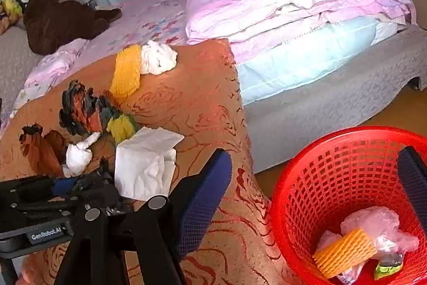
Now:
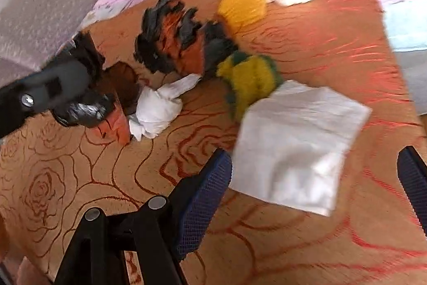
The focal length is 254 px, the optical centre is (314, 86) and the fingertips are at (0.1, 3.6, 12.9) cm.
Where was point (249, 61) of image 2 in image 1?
[119, 119]
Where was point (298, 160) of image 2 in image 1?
[141, 170]
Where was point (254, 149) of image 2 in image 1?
[122, 169]
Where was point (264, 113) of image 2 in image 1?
[124, 146]
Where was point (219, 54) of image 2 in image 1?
[108, 117]
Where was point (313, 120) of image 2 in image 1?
[145, 146]
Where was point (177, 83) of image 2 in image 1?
[87, 139]
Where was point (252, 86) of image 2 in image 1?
[122, 134]
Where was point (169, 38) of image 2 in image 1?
[79, 111]
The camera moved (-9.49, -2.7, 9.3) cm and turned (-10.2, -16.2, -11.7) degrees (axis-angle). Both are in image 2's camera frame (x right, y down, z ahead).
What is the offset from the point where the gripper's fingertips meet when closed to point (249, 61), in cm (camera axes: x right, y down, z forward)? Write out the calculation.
Same point in image 1: (119, 119)
Lens distortion: too large to triangulate
Estimated depth: about 15.9 cm
Right of the camera = (x - centre x) * depth / focal length = (249 - 314) * 15.9 / 254 = -4.1 cm
Down from the camera = (y - centre y) * depth / focal length = (61 - 86) * 15.9 / 254 = -1.6 cm
Offset = (right, down, depth) - fingertips = (-4.1, -1.6, 15.9) - (0.1, 3.6, 12.9) = (-4.2, -5.2, 3.0) cm
Between the fingers? no
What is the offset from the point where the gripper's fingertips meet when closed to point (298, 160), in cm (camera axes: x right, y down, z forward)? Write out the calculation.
Same point in image 1: (141, 170)
Lens distortion: too large to triangulate
Estimated depth: about 12.6 cm
Right of the camera = (x - centre x) * depth / focal length = (298 - 314) * 12.6 / 254 = -0.8 cm
Down from the camera = (y - centre y) * depth / focal length = (160 - 86) * 12.6 / 254 = 3.7 cm
Offset = (right, down, depth) - fingertips = (-0.8, 3.7, 12.6) - (0.1, 3.6, 12.9) = (-0.9, 0.1, -0.3) cm
Between the fingers? yes
